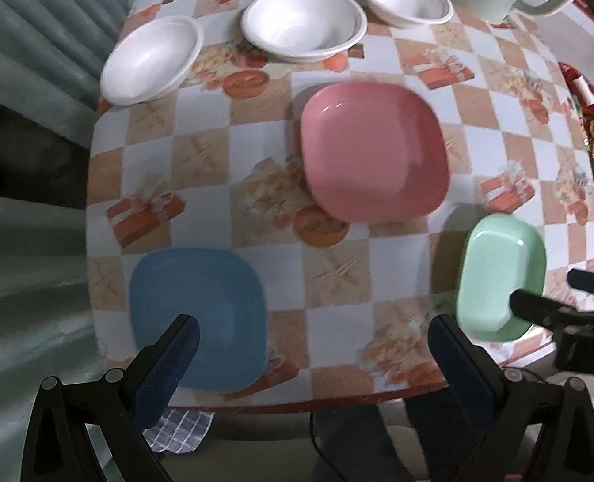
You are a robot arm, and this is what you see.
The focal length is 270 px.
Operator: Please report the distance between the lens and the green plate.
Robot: approx. 22.4 centimeters
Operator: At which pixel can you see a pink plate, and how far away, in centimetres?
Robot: x=373, y=155, 22.7 centimeters
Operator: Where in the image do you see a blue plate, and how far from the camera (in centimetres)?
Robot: x=224, y=310, 22.5 centimeters
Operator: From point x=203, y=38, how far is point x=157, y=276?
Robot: approx. 25.2 centimeters
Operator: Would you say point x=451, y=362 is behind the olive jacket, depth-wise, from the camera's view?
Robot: not in frame
